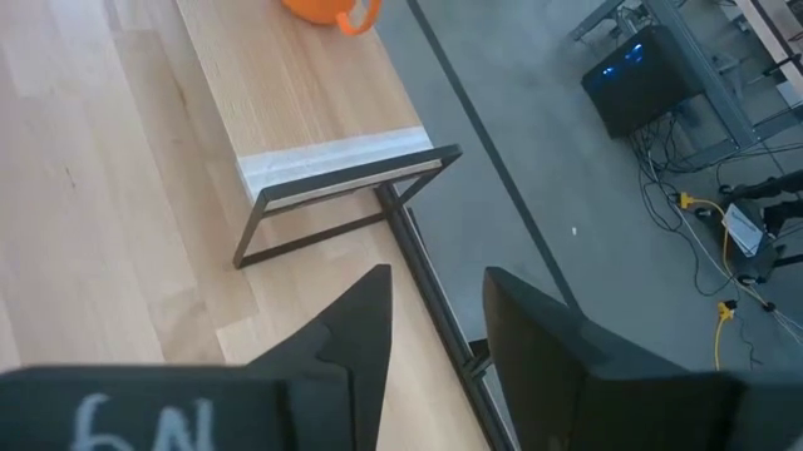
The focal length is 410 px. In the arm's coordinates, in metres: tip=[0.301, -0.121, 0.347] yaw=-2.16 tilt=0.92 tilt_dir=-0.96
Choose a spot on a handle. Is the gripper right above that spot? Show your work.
Handle: at (346, 29)
Going straight down, the gripper lands at: (252, 394)
Offset right in the picture ≈ 0.011 m
Offset up in the picture ≈ 0.321 m
Picture right, in the arm's axes = (cos(yaw), sin(yaw)) = (cos(-2.16), sin(-2.16)) = (-0.556, -0.831)
Picture up, in the arm's axes = (-sin(yaw), cos(yaw)) = (0.831, -0.556)
Move = offset right × picture right + offset up × picture up = 0.011 × (-0.556, -0.831) + 0.321 × (0.831, -0.556) = (0.261, -0.188) m
New position = tip + move = (0.301, -0.121) + (0.261, -0.188) = (0.562, -0.309) m
Length of the move = √(0.261² + (-0.188)²) = 0.322 m
Lined up (within 0.02 m)? 0.322 ≥ 0.02, so no
